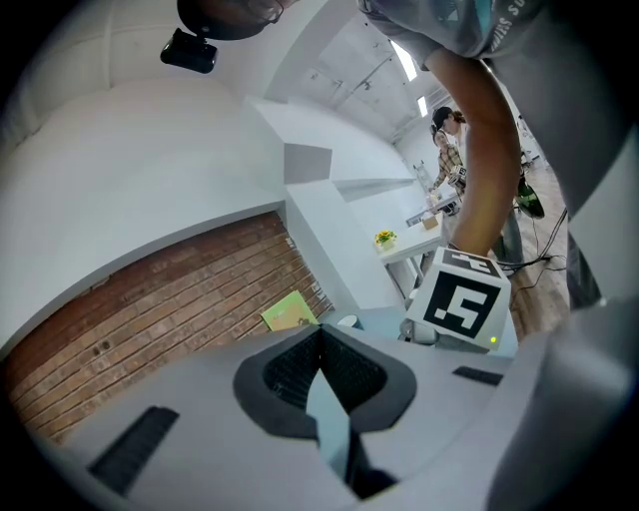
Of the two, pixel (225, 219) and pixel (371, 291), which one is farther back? pixel (371, 291)
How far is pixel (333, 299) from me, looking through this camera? 0.886 m
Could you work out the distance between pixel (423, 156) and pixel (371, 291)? 5.274 m
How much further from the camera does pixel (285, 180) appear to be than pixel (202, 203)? 0.228 m
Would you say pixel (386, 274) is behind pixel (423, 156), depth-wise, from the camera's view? no
